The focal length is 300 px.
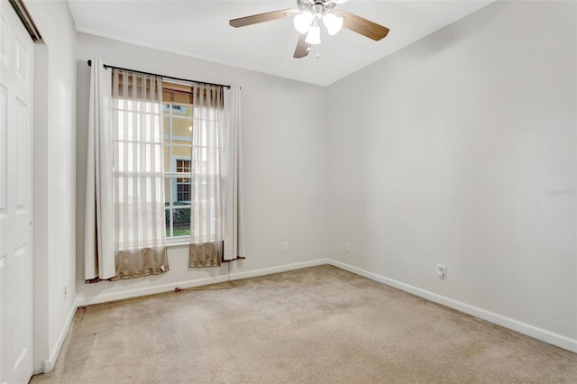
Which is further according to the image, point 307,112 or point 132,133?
point 307,112

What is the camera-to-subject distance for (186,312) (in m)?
2.71

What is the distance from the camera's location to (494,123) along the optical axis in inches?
97.3

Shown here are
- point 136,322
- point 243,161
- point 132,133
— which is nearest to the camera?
point 136,322

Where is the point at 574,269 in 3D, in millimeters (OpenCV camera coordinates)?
(1970, 537, 2049)

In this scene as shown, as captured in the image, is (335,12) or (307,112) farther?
(307,112)

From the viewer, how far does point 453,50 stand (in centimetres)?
277

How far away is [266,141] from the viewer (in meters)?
3.91

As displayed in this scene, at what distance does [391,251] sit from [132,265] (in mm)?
2796

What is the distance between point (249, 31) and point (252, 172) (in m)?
1.60

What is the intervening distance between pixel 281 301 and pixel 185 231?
1409 mm

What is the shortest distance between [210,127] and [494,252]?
120 inches

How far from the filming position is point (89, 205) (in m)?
2.80

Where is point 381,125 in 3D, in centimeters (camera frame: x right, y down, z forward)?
(111, -79, 355)

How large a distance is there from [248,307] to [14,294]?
5.69 ft

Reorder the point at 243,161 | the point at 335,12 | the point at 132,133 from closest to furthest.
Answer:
the point at 335,12, the point at 132,133, the point at 243,161

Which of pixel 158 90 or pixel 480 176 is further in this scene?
pixel 158 90

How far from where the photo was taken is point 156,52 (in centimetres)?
322

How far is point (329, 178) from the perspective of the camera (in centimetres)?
439

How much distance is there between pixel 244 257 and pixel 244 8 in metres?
2.60

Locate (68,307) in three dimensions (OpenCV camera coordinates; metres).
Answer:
(-1.82, 0.96, 2.47)

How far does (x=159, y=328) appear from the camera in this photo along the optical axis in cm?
239

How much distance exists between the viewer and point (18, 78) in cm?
155
